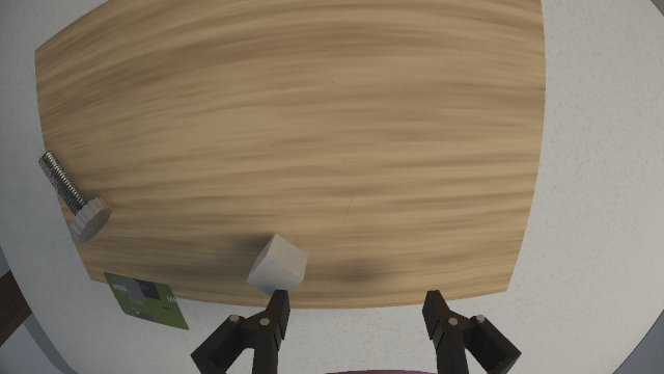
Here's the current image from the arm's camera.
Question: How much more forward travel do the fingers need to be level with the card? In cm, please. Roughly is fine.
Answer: 3cm

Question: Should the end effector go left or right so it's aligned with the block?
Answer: left

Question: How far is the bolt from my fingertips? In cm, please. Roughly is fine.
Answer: 20cm

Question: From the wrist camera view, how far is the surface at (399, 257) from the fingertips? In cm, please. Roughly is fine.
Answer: 4cm

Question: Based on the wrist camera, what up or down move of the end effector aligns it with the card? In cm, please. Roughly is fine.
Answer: 6cm down

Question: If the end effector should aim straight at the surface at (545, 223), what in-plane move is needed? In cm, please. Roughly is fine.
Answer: 14cm to the right, 3cm up

